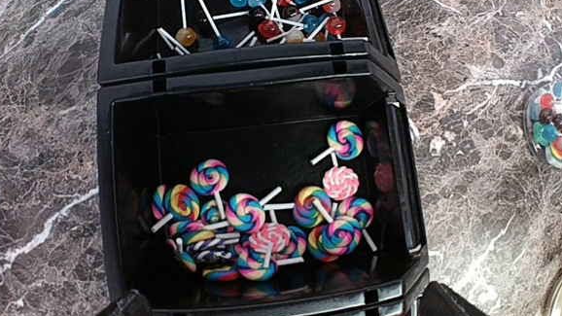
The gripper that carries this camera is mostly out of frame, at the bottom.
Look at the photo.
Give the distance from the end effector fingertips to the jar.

I estimate 28.0 cm.

